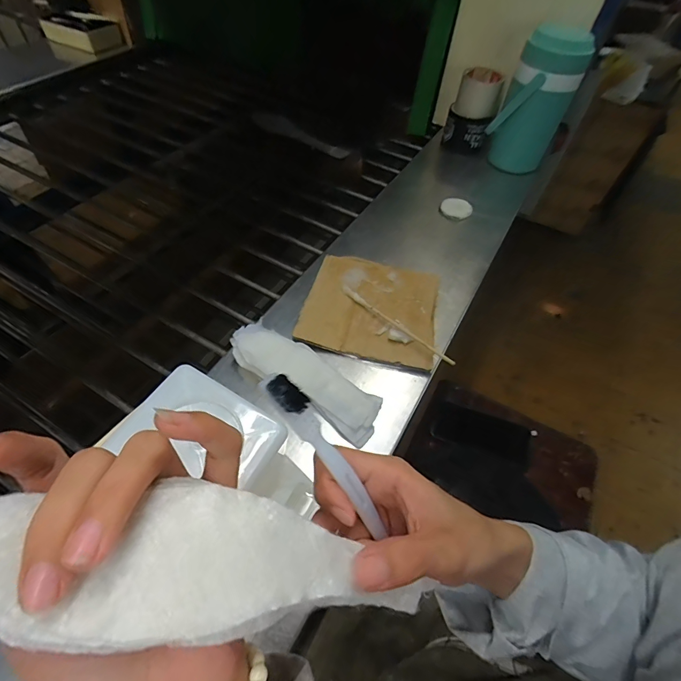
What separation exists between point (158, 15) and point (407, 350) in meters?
1.239

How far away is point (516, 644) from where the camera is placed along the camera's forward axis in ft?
0.845

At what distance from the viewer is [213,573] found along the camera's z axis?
143 millimetres

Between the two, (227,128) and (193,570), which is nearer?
(193,570)

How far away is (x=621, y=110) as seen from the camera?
1375 millimetres

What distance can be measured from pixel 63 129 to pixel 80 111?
8.6 cm

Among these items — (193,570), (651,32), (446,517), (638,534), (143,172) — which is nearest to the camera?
(193,570)

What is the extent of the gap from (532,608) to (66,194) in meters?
0.933

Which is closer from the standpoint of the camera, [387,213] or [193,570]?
[193,570]

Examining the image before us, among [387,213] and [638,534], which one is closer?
[387,213]

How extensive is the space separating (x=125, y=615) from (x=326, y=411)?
0.997ft

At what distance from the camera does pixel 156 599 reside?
133mm

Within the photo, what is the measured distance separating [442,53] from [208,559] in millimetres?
959

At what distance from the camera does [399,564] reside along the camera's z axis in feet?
0.561

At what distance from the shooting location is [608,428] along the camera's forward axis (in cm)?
132.3

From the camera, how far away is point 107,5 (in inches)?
40.23

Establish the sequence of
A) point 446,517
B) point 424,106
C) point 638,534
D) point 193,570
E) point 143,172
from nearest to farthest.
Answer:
point 193,570, point 446,517, point 143,172, point 424,106, point 638,534

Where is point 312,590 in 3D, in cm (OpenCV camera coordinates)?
(-1.2, 10.8, 16.4)

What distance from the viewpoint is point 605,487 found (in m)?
1.203

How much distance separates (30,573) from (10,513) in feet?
0.080

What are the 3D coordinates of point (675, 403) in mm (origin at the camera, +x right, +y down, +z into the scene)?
(1232, 231, 1399)

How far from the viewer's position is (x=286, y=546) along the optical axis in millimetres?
162

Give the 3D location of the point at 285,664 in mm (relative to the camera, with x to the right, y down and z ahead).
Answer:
(-33, 196, 231)
